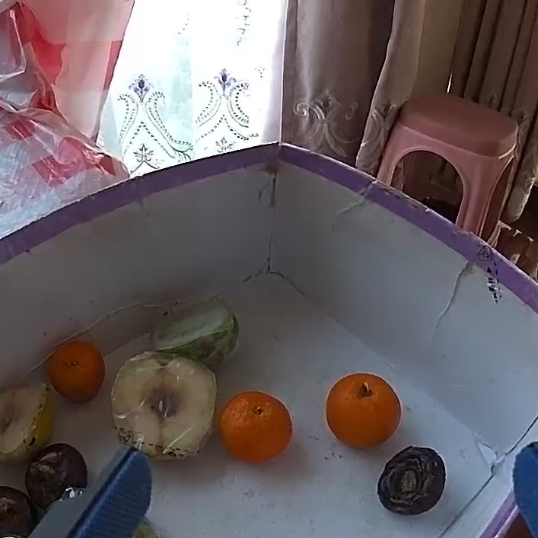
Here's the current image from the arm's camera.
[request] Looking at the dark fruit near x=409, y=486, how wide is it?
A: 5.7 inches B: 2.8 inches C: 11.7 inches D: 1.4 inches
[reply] D
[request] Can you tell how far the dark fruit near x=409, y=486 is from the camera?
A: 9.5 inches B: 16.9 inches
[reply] A
